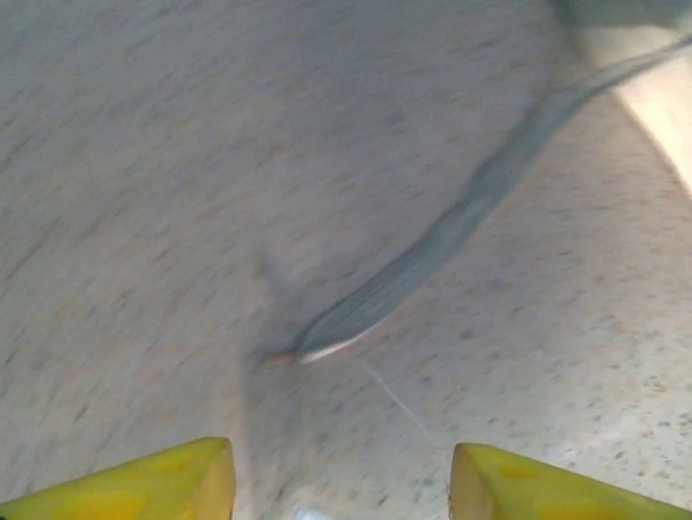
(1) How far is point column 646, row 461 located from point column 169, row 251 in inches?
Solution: ~9.4 inches
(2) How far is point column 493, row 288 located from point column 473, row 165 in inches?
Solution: ~2.3 inches
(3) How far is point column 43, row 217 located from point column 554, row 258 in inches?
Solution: ~9.0 inches
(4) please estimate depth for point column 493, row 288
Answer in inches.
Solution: I'd estimate 9.6 inches.
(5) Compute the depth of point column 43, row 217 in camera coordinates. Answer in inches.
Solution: 8.4 inches from the camera.
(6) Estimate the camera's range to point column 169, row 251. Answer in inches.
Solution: Roughly 8.7 inches.
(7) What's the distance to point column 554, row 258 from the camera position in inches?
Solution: Around 9.9 inches.
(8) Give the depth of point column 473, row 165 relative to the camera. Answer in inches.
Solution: 9.8 inches.
